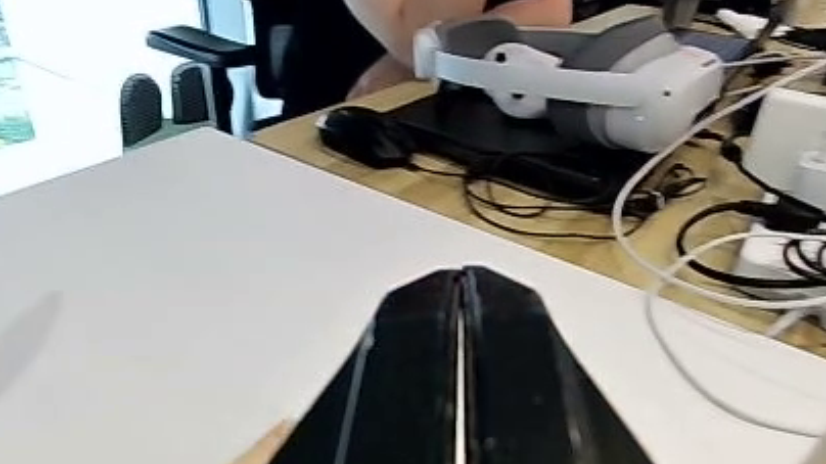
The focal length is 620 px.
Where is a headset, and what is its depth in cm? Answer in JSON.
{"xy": [628, 86], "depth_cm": 50.6}
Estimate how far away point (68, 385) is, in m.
0.31
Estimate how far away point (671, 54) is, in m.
0.54
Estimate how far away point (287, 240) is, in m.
0.43
